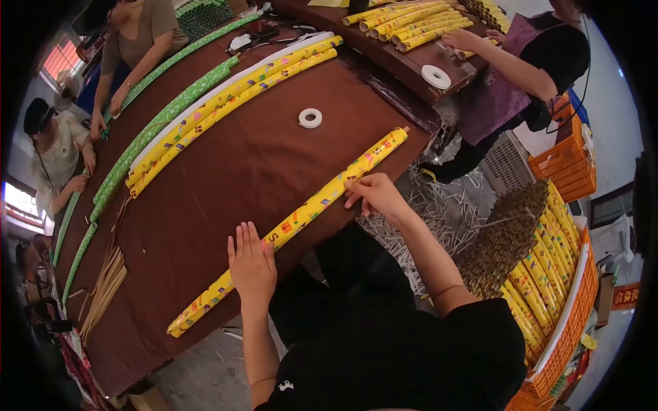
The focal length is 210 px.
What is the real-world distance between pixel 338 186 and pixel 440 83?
1.222 feet

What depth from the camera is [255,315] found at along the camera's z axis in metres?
0.32

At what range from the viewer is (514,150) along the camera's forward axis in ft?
3.10

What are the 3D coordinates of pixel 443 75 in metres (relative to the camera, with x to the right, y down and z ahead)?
(0.293, -0.335, 0.402)

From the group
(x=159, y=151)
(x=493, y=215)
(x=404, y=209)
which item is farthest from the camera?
(x=493, y=215)

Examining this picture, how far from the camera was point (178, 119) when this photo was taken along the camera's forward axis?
1.258 feet

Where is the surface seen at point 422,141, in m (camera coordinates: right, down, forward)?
(0.228, -0.158, 0.459)

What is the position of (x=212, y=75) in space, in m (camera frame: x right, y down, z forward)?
(-0.344, -0.388, 0.461)

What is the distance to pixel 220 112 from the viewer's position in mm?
431

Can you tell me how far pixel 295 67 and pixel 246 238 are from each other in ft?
1.46

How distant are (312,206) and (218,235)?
0.637 ft

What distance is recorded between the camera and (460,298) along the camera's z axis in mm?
258

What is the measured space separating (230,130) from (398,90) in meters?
0.44

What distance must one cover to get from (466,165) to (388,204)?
0.89 metres

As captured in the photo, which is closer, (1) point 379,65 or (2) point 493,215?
(1) point 379,65

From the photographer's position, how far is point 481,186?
4.087 feet

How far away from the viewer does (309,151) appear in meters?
0.44

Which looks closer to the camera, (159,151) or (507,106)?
(159,151)

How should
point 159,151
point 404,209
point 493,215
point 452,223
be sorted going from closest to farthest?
1. point 404,209
2. point 159,151
3. point 493,215
4. point 452,223

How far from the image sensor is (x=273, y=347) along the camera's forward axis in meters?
0.34

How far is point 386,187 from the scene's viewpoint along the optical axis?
36.4cm

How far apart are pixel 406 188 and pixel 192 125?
112.1 centimetres

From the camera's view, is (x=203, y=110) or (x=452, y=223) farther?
(x=452, y=223)
